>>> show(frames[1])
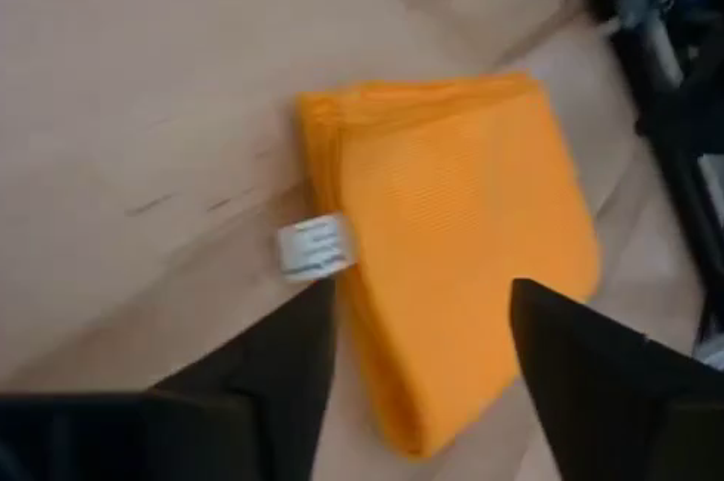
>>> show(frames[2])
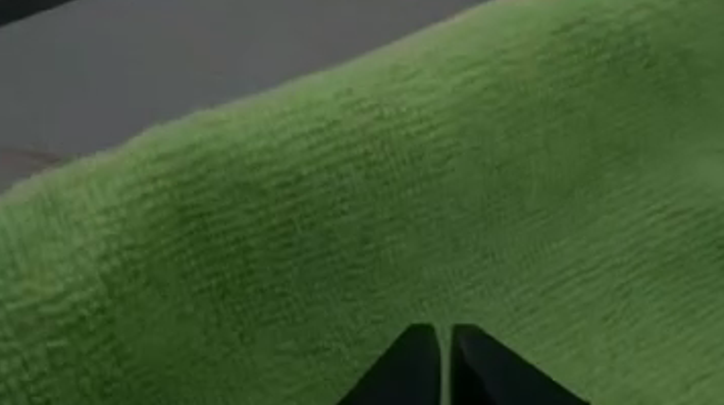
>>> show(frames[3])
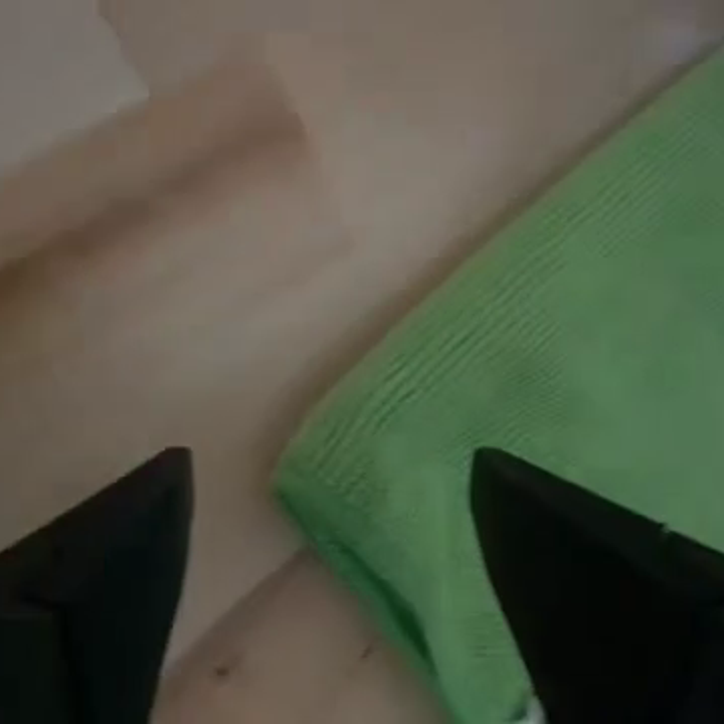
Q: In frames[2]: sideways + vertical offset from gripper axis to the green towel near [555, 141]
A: right by 2.0 centimetres / up by 3.2 centimetres
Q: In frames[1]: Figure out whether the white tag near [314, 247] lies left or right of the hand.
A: left
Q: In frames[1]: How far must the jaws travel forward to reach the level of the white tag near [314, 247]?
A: 6.1 centimetres
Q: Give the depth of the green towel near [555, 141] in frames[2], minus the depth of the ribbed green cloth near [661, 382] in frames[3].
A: -6.0 centimetres
